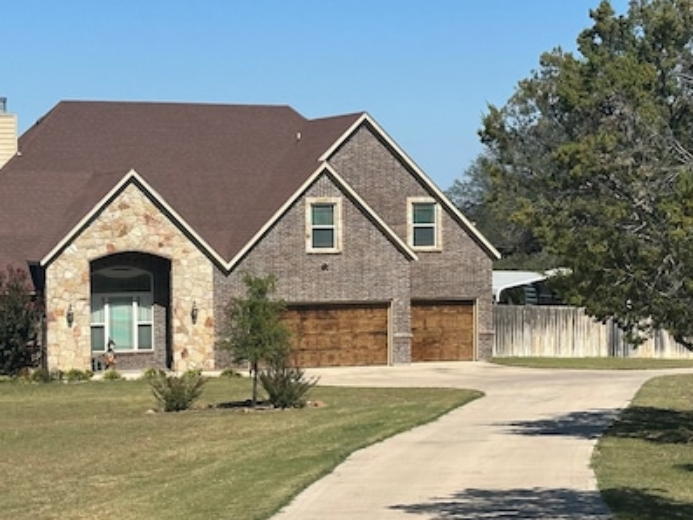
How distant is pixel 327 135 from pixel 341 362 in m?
7.23

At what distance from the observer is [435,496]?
66.5ft

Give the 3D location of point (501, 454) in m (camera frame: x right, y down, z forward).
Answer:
(2.52, 3.15, 24.99)

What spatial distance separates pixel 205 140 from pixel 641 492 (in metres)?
32.0

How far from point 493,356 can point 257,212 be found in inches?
385

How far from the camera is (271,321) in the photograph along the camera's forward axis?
1381 inches

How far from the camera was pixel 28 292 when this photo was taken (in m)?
44.0

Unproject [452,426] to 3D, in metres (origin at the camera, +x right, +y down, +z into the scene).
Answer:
(2.03, 3.18, 29.48)

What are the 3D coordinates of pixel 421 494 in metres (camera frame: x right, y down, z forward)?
(0.99, 3.11, 20.46)

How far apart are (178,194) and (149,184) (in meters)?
2.01

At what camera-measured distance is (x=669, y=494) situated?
69.1ft

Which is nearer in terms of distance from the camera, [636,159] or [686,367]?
[636,159]

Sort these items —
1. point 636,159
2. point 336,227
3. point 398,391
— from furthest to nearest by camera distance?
point 336,227 → point 398,391 → point 636,159

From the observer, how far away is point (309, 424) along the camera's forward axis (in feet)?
103

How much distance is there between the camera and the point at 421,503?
64.2ft

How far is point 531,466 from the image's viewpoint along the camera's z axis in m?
23.4

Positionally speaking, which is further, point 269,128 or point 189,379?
point 269,128

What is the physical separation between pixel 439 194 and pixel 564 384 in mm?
10791

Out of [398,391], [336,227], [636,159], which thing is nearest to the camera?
[636,159]

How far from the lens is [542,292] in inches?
2549

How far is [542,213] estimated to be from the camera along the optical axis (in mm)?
17774

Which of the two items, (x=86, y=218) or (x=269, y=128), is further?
(x=269, y=128)

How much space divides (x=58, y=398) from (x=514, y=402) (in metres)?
11.9
